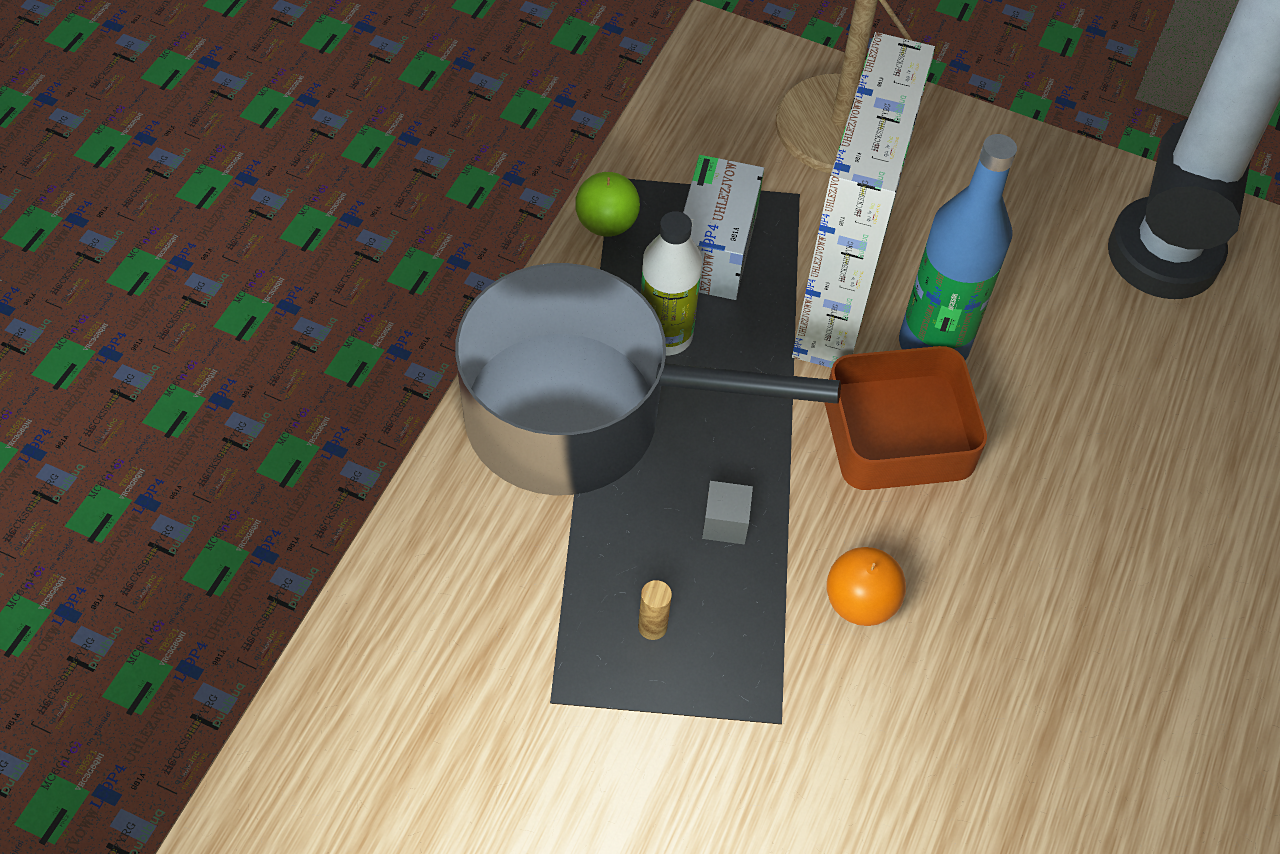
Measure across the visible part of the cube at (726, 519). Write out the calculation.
Physical span: about 5.6 cm
Endpoints: (723, 541), (731, 484)
Span in the image = sqrt((731 - 723)^2 + (541 - 484)^2) = 58 px
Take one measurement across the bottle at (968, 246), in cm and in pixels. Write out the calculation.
Physical span: about 7.4 cm
Endpoints: (929, 234), (1004, 258)
Span in the image = sqrt((1004 - 929)^2 + (258 - 234)^2) = 79 px
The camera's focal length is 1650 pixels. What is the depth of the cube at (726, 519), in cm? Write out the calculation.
Depth = focal length * physical span / span in the image = 1650 * 5.6 / 58 = 159.3 cm
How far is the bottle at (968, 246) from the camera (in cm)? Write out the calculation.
Depth = focal length * physical span / span in the image = 1650 * 7.4 / 79 = 154.6 cm
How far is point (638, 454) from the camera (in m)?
1.62
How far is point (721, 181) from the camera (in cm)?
173.5
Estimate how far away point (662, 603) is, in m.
1.48
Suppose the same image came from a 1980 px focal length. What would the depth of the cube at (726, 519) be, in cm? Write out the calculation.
Depth = focal length * physical span / span in the image = 1980 * 5.6 / 58 = 191.2 cm
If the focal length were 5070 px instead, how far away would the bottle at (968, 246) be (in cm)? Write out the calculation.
Depth = focal length * physical span / span in the image = 5070 * 7.4 / 79 = 474.9 cm
